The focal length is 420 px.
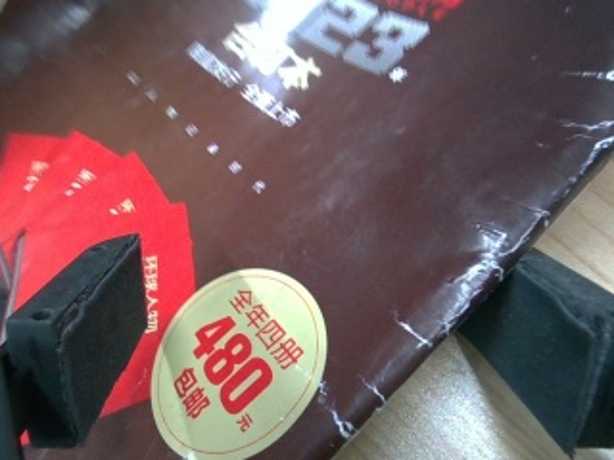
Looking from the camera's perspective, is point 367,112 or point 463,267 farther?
point 367,112

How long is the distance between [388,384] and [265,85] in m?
0.104

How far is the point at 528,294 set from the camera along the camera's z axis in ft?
0.255

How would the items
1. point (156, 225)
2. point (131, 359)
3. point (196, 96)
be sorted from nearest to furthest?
point (131, 359)
point (156, 225)
point (196, 96)

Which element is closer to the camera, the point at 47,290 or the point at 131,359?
the point at 47,290

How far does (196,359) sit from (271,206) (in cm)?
4.2

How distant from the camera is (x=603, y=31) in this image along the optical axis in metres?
0.095

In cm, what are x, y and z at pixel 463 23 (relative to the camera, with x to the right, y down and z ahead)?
(3.9, -5.3, 11.0)

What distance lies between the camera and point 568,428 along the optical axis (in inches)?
2.77

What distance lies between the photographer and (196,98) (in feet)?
0.508

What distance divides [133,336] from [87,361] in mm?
20

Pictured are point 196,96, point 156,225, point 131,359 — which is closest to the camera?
point 131,359

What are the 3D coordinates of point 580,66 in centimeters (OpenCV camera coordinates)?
(5.7, -3.5, 9.3)

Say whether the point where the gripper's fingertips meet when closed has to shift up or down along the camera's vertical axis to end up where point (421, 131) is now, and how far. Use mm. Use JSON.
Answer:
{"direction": "up", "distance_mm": 29}

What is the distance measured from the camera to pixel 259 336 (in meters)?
0.090

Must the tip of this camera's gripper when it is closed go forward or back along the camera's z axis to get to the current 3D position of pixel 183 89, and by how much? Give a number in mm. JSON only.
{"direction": "forward", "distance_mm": 47}

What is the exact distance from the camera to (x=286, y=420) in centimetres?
8.1

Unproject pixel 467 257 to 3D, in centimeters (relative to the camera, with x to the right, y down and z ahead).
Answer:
(3.1, 0.5, 8.4)

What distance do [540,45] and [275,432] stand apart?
0.101 meters

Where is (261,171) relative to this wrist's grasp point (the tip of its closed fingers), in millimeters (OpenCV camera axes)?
(-11, -23, 6)

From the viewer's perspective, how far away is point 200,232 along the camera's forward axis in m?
0.112

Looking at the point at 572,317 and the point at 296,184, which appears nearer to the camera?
the point at 572,317

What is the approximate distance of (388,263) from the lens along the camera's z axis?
8.8 centimetres

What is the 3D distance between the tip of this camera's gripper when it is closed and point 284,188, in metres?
0.018

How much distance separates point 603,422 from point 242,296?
6.8 cm

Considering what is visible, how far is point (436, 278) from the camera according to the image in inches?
3.31

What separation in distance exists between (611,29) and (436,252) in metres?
0.062
